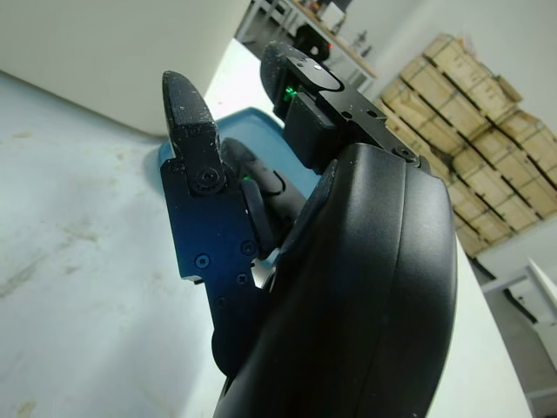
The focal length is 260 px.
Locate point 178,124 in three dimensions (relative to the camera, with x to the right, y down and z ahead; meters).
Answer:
(-0.029, -0.026, 0.082)

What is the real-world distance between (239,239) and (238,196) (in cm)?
1.3

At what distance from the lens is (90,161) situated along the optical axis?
18.0 centimetres

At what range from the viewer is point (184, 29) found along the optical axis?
17.5cm

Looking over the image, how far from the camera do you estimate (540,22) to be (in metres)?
2.342

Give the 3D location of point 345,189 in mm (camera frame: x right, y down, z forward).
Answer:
(19, -4, 65)

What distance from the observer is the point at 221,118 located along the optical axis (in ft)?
1.019

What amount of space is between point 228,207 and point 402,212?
4.7cm

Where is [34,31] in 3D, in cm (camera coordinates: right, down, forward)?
(-14.8, -10.9, 15.8)

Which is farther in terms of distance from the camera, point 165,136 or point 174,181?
point 165,136

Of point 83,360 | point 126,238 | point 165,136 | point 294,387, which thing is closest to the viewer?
point 294,387

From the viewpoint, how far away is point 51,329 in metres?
0.119

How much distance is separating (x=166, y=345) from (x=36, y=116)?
0.569 feet

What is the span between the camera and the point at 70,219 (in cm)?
15.2

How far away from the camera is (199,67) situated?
0.671 ft

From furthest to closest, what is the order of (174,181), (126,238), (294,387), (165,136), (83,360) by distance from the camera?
(165,136), (126,238), (83,360), (174,181), (294,387)

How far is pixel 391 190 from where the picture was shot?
2.67 inches

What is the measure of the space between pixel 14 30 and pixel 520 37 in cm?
378.4

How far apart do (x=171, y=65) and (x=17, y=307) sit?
0.171m

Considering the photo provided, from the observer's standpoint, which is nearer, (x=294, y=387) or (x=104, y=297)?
(x=294, y=387)

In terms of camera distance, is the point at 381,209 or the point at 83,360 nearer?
the point at 381,209

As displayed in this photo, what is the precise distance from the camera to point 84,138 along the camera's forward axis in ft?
0.614

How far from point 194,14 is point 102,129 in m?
0.108
